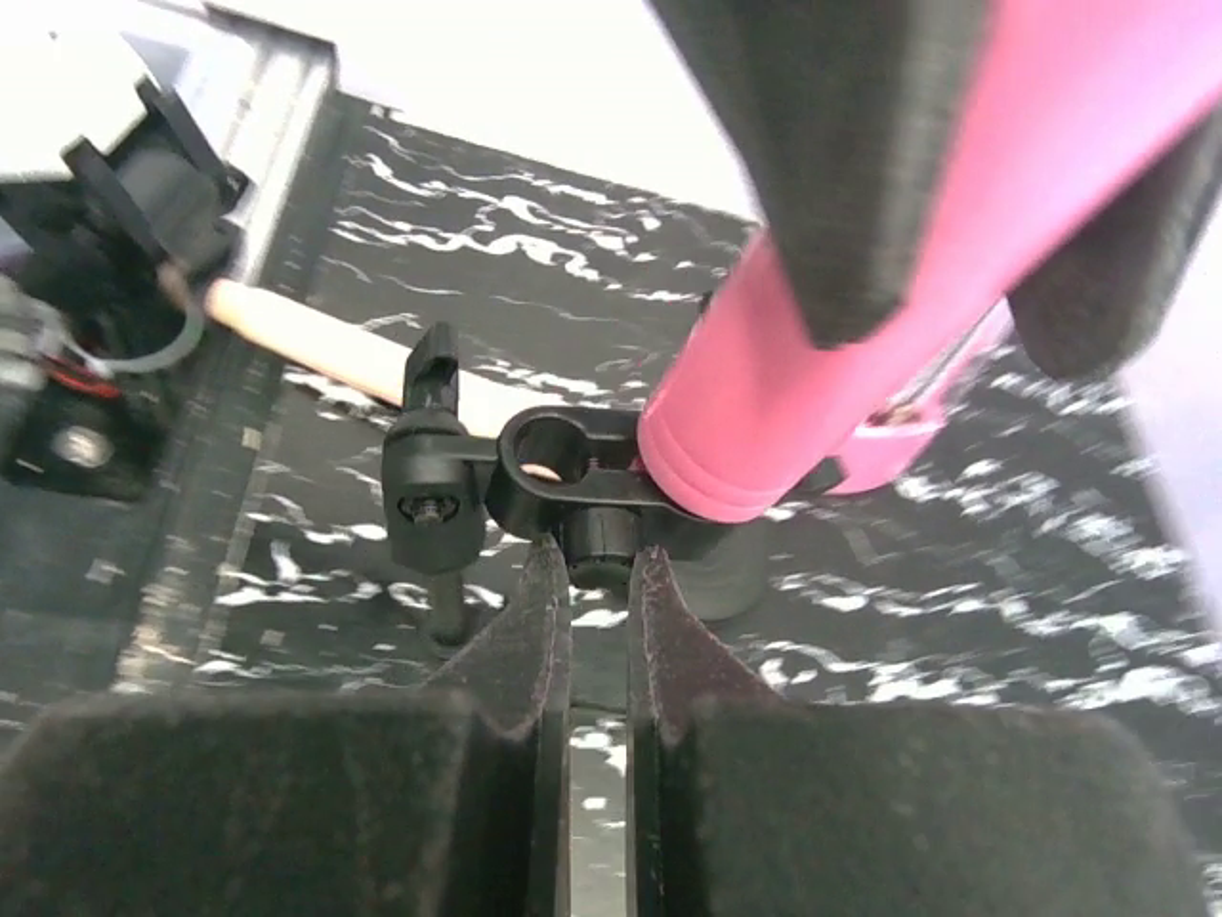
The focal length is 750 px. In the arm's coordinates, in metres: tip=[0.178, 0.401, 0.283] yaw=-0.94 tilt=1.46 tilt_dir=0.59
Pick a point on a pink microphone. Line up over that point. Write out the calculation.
Pink microphone: pixel (1089, 86)
Spot straight below the gripper: (604, 565)
Gap right in the image ≈ 0.011 m
Gap up in the image ≈ 0.005 m
Image right, in the arm's axes = (cos(yaw), sin(yaw)) = (cos(-0.94), sin(-0.94)) = (0.590, -0.808)
Image up, in the arm's axes = (-sin(yaw), cos(yaw)) = (0.808, 0.590)
Move = gap right × image right + gap up × image up = 0.011 × (0.590, -0.808) + 0.005 × (0.808, 0.590) = (0.011, -0.006) m
New position = tip + move = (0.178, 0.401) + (0.011, -0.006) = (0.189, 0.395) m
Distance to move = √(0.011² + (-0.006)²) = 0.013 m
Lined up already (within 0.02 m)? 0.013 < 0.02, so yes
